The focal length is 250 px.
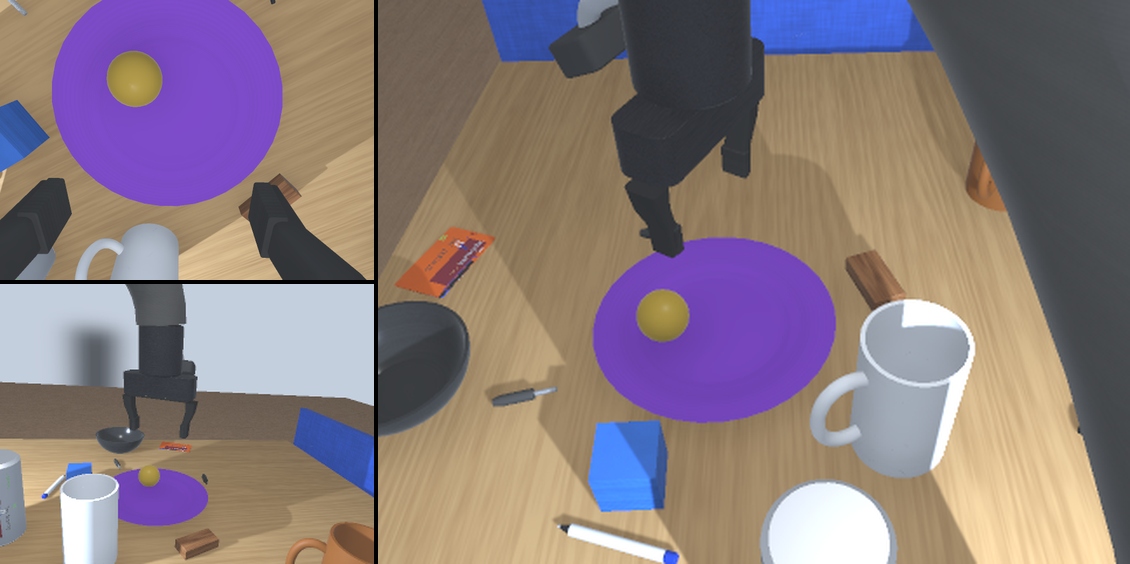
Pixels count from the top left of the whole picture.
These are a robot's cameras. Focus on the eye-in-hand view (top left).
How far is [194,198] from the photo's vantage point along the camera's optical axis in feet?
0.85

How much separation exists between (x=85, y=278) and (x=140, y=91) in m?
0.17

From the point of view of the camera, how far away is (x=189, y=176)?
25.4 cm

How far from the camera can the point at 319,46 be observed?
21.6 centimetres

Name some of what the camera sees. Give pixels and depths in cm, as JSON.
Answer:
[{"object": "ball", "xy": [134, 79], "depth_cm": 17.5}, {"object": "block", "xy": [17, 134], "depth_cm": 20.9}, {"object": "plate", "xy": [193, 107], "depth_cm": 23.0}]

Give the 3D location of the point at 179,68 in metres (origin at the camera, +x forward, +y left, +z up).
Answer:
(0.216, 0.006, 0.062)

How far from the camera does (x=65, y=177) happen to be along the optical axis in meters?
0.26

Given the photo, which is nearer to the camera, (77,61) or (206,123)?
(77,61)

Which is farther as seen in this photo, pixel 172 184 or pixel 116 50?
pixel 172 184

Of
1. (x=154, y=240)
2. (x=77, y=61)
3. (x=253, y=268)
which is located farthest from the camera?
(x=253, y=268)

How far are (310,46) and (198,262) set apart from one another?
0.897 feet

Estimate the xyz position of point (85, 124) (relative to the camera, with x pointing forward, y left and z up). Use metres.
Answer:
(0.227, 0.093, 0.014)

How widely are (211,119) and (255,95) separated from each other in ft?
0.15

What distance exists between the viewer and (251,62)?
0.683 feet

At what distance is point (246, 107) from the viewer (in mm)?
226

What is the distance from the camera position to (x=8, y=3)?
19.7 cm

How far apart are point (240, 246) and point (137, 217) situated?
0.432 feet

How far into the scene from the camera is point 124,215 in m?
0.28
